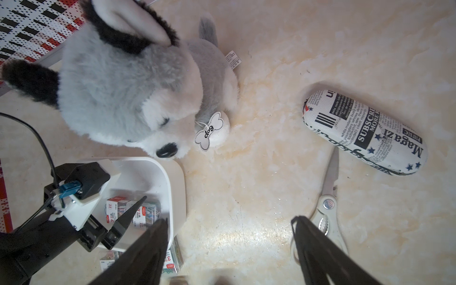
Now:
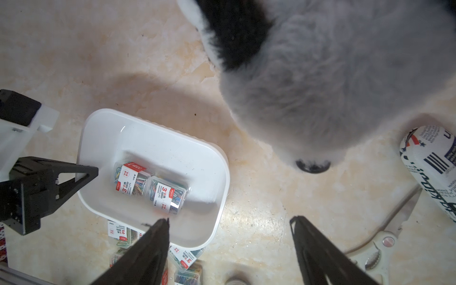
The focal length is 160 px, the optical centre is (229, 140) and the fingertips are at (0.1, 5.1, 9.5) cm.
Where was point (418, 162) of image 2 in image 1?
[313, 124]
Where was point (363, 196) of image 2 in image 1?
[295, 169]
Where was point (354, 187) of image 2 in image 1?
[286, 163]
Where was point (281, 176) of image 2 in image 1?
[226, 174]
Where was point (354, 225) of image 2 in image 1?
[298, 198]
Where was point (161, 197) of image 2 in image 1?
[137, 217]
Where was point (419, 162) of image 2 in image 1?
[313, 124]
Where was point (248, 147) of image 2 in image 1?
[194, 158]
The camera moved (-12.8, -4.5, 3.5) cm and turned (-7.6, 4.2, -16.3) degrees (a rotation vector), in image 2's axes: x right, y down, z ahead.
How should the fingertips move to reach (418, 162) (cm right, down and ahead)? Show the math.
In image 1: (313, 124)
Lens distortion: small
Without the rotation = (313, 124) rotated by (7.6, -4.2, 16.3) degrees = (304, 126)
Parallax in x = 304 - 418 = -114 px
Pixels from centre = 304 - 229 = 75 px
Depth = (focal length * move right - pixels from centre * move ahead) / parallax = (160 * (-12.8) - 75 * 3.5) / (-114) = (-2048 - 262.5) / (-114) = -2310.5 / (-114) = 20.3 cm
Right of the camera = (x - centre x) * depth / focal length = (418 - 229) * 20.3 / 160 = 24.0 cm
Down from the camera = (y - centre y) * depth / focal length = (162 - 140) * 20.3 / 160 = 2.8 cm
Offset = (right, down, depth) - fingertips = (24.0, 2.8, 20.3) - (0.1, 5.1, 9.5) = (23.9, -2.3, 10.8) cm
Would the fingertips close on that exact spot? no
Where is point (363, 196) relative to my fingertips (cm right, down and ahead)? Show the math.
In image 1: (295, 169)
Lens distortion: small
Without the rotation = (295, 169) rotated by (7.6, -4.2, 16.3) degrees = (273, 162)
Parallax in x = 273 - 363 = -90 px
Pixels from centre = 273 - 229 = 44 px
Depth = (focal length * move right - pixels from centre * move ahead) / parallax = (160 * (-12.8) - 44 * 3.5) / (-90) = (-2048 - 154) / (-90) = -2202 / (-90) = 24.5 cm
Right of the camera ≈ 20.5 cm
Down from the camera ≈ 8.1 cm
Offset = (right, down, depth) - fingertips = (20.5, 8.1, 24.5) - (0.1, 5.1, 9.5) = (20.4, 3.0, 15.0) cm
Would the fingertips close on that exact spot? no
